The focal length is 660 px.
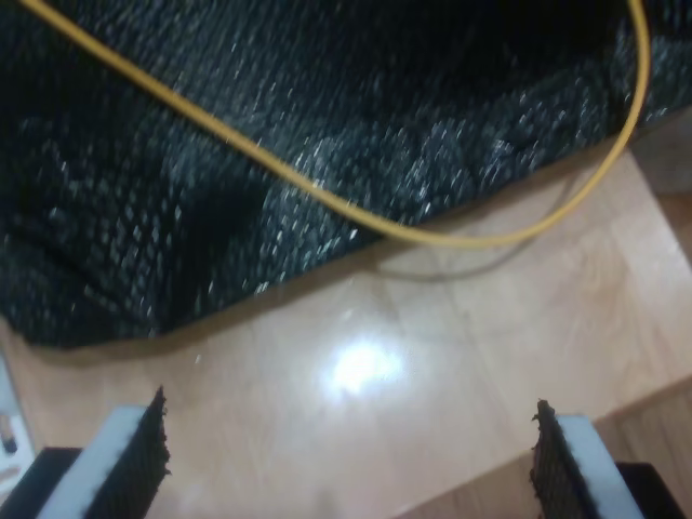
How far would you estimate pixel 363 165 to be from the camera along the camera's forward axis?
1.370 feet

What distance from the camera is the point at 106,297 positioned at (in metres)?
0.39

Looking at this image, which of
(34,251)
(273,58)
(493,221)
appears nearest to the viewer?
(34,251)

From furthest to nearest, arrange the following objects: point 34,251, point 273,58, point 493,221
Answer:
point 493,221 → point 273,58 → point 34,251

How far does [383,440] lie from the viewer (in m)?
0.45

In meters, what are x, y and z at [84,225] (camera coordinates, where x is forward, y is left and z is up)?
(0.388, 0.157, 0.018)

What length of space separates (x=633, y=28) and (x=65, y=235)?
396 mm

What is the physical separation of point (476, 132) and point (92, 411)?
311mm

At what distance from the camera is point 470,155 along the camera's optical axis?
427mm

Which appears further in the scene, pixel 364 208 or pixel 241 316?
pixel 241 316

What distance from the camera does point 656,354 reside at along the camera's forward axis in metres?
0.48

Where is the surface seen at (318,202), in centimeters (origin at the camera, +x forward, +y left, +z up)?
(40.3, 2.2, 3.3)

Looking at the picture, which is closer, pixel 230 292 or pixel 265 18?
pixel 230 292

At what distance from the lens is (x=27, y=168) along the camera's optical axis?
0.39 metres

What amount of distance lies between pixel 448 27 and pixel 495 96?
0.06m

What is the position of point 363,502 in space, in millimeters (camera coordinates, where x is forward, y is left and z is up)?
(437, -7, -162)

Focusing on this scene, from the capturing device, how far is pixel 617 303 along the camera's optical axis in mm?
482

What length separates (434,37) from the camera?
17.42 inches

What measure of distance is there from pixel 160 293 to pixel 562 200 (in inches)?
11.54

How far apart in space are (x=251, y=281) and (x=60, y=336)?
0.12 meters

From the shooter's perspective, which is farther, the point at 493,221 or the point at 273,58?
the point at 493,221

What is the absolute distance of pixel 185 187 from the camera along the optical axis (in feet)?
1.31

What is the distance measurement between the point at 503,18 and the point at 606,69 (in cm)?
7.8
